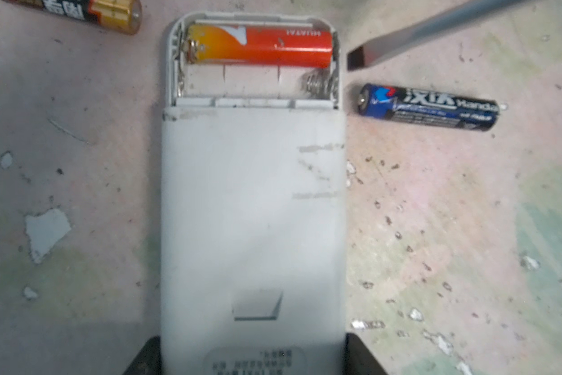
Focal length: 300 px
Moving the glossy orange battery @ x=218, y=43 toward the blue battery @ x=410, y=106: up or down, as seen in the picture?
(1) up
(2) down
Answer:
2
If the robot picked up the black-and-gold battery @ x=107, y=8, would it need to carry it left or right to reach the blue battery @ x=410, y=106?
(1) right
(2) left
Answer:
1
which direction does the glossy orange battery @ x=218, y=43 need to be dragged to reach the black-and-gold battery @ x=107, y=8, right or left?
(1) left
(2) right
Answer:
1
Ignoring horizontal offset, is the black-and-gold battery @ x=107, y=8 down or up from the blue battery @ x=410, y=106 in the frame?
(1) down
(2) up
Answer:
2
